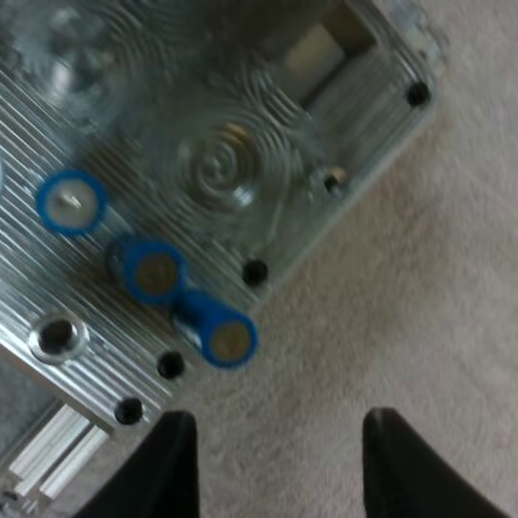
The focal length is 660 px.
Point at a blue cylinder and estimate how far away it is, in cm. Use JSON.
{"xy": [226, 335], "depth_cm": 19.4}
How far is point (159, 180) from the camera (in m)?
0.228
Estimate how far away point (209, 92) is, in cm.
22.9
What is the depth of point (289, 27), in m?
0.235
